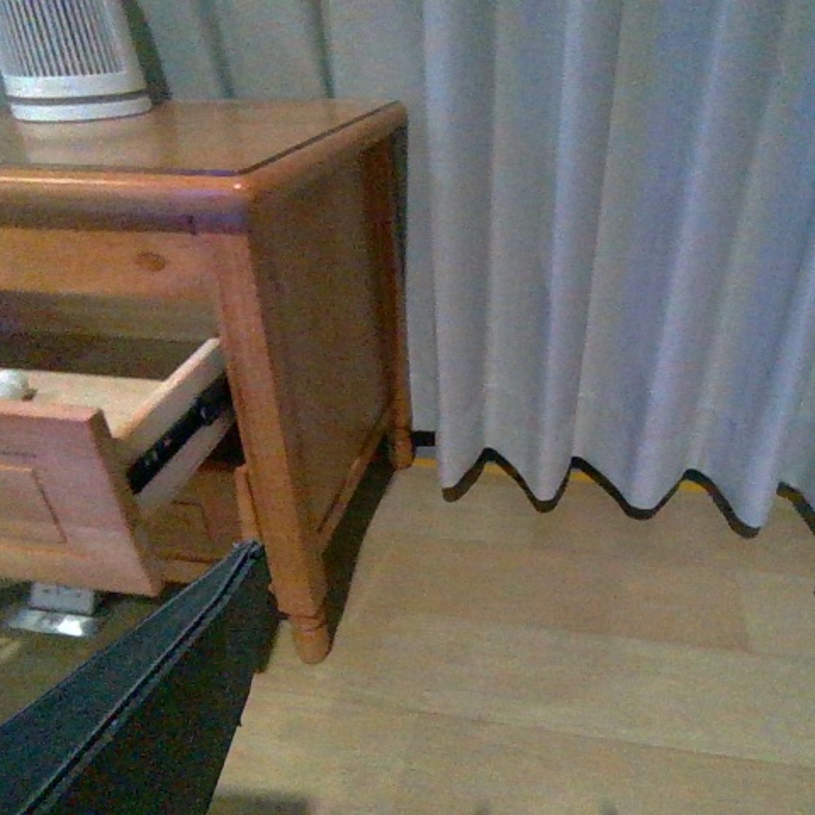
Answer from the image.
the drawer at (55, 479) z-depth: 400 mm
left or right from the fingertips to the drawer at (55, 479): left
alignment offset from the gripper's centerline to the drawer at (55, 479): left: 265 mm, down: 164 mm
